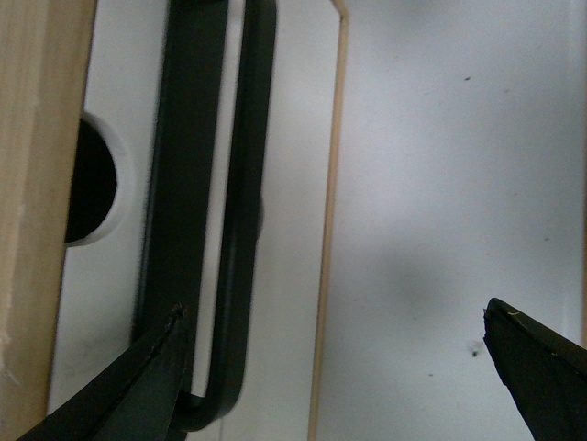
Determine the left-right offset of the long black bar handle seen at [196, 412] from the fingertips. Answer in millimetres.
left by 41
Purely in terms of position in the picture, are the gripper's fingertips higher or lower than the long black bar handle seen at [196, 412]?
higher
